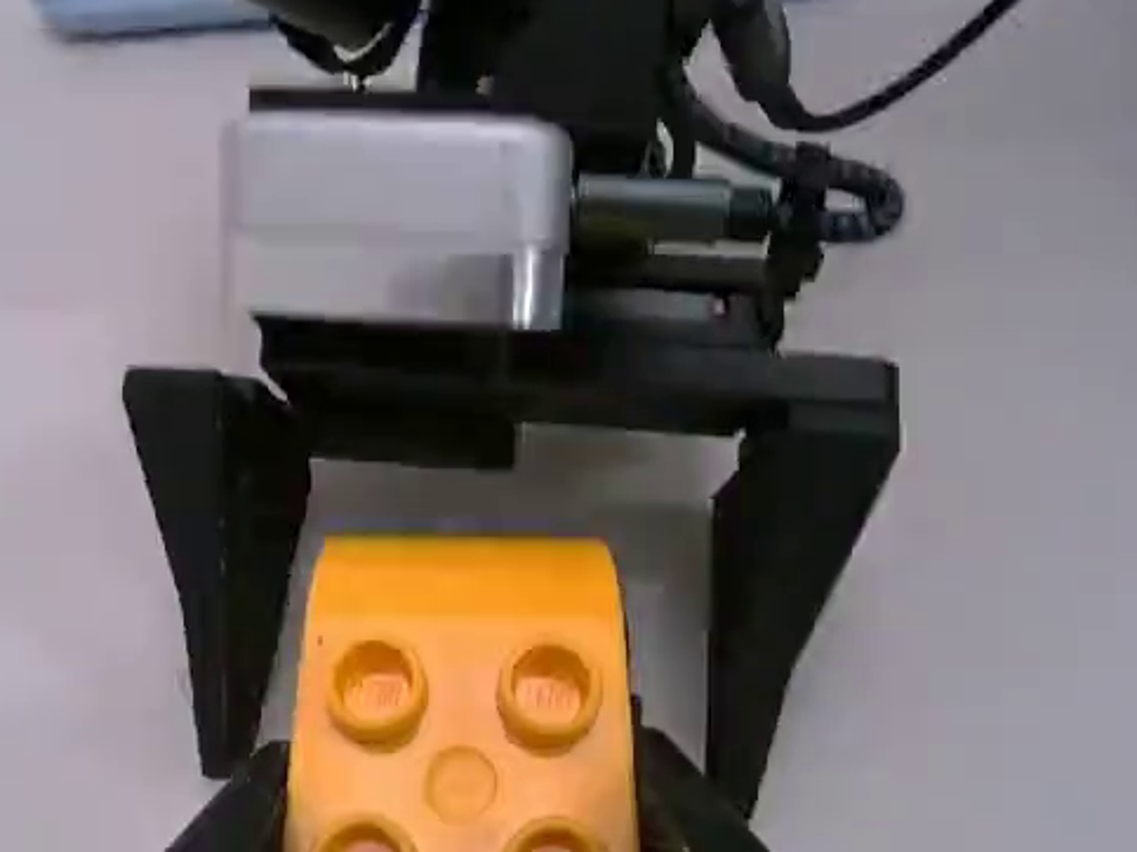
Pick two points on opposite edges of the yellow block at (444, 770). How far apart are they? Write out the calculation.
True size ~ 3.2 cm
Edges: (290, 770), (636, 770)
Size in pixels = 636 - 290 = 346 px
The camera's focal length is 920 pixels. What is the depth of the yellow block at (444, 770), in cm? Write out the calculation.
Depth = focal length * true size / size in pixels = 920 * 3.2 / 346 = 8.5 cm
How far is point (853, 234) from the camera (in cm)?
28.3
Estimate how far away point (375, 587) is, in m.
0.093
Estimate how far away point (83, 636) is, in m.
0.220
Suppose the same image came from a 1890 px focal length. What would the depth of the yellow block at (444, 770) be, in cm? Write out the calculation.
Depth = focal length * true size / size in pixels = 1890 * 3.2 / 346 = 17.5 cm
